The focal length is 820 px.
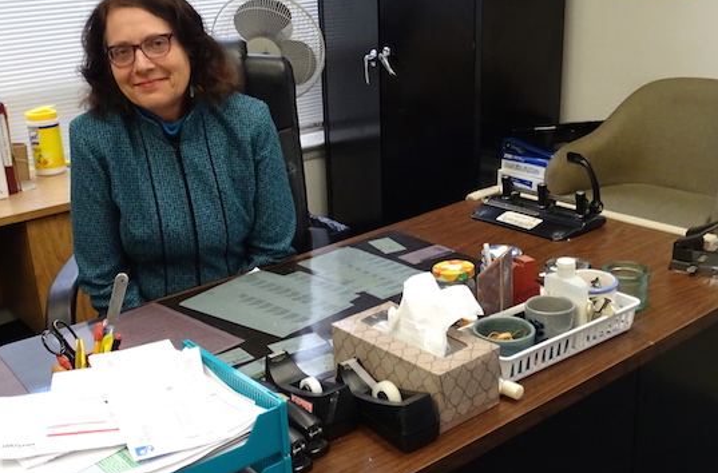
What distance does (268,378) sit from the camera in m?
1.18

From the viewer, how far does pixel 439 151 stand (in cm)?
333

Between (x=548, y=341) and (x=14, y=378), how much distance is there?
2.75ft

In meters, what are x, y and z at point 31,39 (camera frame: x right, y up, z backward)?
(-1.17, 0.70, -2.88)

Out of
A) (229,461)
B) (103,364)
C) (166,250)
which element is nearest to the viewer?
(229,461)

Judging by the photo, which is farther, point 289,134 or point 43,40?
point 43,40

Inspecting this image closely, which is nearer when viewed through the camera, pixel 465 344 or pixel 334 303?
pixel 465 344

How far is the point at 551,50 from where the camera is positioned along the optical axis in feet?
11.1

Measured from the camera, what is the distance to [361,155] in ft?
11.7

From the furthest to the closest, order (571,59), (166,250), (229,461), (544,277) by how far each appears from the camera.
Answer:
(571,59)
(166,250)
(544,277)
(229,461)

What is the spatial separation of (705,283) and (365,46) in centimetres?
213

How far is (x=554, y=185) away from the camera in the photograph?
9.67 feet

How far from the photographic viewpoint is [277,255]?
1951 millimetres

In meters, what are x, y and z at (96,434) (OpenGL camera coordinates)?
(-0.29, -0.22, -0.89)

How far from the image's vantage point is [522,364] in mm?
1240

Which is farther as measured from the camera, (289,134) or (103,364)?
(289,134)

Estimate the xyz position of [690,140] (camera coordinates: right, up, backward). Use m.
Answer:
(1.19, 0.35, -3.01)

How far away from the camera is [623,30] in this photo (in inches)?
130

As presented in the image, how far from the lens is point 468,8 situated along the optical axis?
9.96 ft

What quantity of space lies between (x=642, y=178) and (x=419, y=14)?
1.06 meters

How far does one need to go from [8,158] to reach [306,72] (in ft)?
3.48

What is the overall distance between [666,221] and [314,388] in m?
1.88

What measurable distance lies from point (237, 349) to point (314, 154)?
98.8 inches
